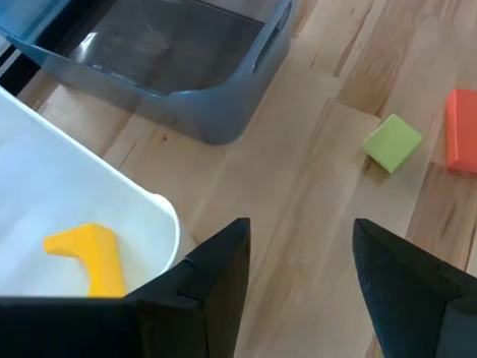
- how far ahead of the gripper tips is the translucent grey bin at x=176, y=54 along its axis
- ~20.4 centimeters
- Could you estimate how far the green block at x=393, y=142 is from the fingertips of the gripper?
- ~14.9 centimeters
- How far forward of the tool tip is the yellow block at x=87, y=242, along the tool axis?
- ~8.3 centimeters
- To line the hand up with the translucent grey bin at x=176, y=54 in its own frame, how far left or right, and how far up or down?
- 9.7 centimeters left and 5.9 centimeters up
